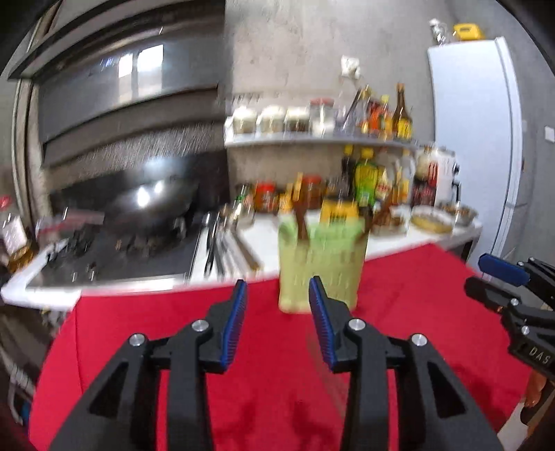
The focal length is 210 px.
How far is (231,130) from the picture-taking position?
626 mm

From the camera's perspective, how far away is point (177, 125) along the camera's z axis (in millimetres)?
635

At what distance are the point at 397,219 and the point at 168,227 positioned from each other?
724 mm

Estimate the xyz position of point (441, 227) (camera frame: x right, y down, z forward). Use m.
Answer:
(0.549, -0.021, 0.561)

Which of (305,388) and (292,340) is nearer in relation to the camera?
(305,388)

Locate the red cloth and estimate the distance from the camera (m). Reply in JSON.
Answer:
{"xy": [264, 409], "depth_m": 0.192}

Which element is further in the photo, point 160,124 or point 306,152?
point 306,152

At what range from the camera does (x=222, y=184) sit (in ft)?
2.517

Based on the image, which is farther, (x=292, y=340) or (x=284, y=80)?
(x=284, y=80)

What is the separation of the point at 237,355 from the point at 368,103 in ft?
2.929

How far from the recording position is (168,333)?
296 millimetres

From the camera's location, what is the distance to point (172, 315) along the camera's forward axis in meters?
0.336

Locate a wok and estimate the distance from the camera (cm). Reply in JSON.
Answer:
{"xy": [153, 198], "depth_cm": 64.3}

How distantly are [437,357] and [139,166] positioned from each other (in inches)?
35.08

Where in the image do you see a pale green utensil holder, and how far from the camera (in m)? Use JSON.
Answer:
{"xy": [321, 267], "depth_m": 0.315}

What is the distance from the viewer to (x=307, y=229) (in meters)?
0.261

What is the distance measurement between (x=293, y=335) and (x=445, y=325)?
0.277m

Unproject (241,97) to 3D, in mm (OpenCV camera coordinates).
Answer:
(-128, -492, 650)

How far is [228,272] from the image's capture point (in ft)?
1.531

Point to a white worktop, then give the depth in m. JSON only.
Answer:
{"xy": [399, 243], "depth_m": 0.548}

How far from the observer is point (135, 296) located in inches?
14.64
